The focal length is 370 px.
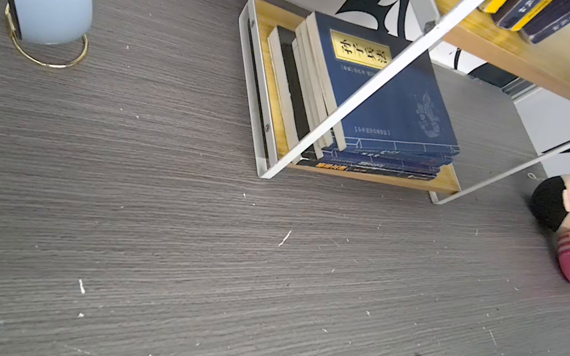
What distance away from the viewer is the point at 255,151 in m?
0.379

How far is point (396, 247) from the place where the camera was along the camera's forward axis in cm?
45.2

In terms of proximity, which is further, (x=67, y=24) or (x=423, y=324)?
(x=423, y=324)

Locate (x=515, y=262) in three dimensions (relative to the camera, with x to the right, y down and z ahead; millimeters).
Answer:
(331, 116, 591)

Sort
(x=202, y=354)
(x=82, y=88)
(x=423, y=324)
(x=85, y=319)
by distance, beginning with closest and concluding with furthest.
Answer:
(x=85, y=319) → (x=202, y=354) → (x=82, y=88) → (x=423, y=324)

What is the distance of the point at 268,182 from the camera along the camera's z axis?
14.86 inches

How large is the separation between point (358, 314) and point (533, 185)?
546mm

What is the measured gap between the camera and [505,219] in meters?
0.631

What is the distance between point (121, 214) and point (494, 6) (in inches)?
11.52

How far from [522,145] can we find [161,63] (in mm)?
751

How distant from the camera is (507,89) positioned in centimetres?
89.3

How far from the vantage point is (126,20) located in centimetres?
34.9

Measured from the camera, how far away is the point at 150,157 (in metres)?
0.308

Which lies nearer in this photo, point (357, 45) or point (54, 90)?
point (54, 90)

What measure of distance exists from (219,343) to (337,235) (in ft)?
0.571

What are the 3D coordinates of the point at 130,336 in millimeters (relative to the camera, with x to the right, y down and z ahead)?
(-110, 105, 245)

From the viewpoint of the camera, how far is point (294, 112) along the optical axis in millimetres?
361

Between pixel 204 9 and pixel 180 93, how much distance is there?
0.418 ft

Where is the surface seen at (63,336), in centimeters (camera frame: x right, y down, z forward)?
(-14.5, 9.7, 22.1)

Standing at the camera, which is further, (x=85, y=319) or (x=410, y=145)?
(x=410, y=145)

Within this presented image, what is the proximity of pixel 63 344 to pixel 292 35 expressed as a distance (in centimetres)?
33.9

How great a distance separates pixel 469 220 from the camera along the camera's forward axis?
56.4cm

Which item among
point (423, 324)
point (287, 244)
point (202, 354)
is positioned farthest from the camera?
point (423, 324)
